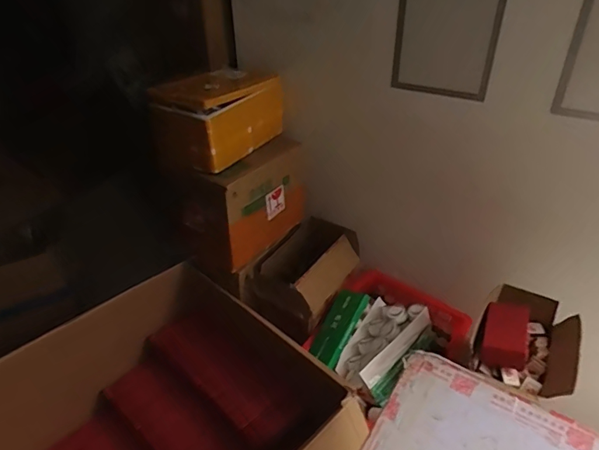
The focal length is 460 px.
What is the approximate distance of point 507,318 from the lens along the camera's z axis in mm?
1111

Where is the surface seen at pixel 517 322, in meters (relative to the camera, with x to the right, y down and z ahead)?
(0.526, 0.235, 1.108)

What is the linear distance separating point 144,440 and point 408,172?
4.062 feet

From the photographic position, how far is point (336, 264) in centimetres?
136.9

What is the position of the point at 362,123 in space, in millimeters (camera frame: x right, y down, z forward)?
(207, -332, 1502)

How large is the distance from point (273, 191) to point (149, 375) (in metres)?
0.664

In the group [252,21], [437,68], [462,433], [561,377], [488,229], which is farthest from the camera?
[488,229]

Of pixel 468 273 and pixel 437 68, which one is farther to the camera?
pixel 468 273

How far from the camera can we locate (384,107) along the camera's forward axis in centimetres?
150.3

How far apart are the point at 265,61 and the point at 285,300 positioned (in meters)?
0.667

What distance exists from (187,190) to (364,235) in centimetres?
78.2

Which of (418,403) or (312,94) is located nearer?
(418,403)

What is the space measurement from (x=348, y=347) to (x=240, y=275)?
0.364m

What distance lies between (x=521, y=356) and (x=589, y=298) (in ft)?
1.110

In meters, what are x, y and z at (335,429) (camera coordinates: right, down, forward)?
(0.072, 0.405, 0.909)

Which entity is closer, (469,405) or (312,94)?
(469,405)

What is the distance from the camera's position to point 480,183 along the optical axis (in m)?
1.716

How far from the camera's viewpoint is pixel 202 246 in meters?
1.315

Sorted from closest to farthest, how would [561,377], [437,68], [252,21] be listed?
[561,377] < [437,68] < [252,21]

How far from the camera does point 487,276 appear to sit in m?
1.848

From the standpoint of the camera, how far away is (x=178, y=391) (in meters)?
1.341

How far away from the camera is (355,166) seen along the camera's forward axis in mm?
1627

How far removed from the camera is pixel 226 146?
1.173 m
